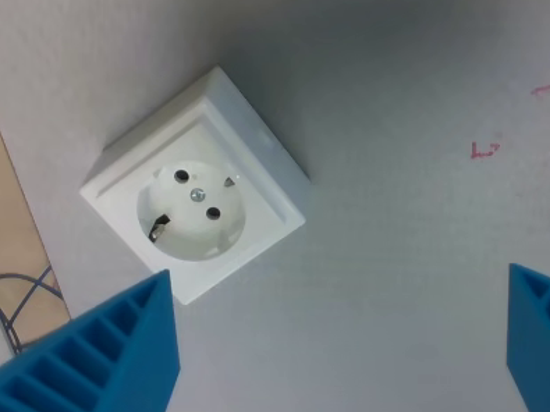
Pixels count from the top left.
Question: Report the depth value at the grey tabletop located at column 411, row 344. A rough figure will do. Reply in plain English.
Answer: It's 39 centimeters away.

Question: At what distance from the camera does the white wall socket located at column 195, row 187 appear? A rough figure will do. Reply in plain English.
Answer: It's roughly 33 centimeters from the lens.

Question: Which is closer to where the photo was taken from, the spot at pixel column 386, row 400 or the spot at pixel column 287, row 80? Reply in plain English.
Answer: Looks like the spot at pixel column 287, row 80.

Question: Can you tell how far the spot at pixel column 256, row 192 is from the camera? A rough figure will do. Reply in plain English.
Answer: That's 31 centimeters.

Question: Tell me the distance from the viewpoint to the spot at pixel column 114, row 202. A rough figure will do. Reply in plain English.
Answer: Looks like 32 centimeters.

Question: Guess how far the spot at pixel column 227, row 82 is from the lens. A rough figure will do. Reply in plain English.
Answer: Looks like 34 centimeters.

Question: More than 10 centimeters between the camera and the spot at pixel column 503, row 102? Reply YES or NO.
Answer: YES

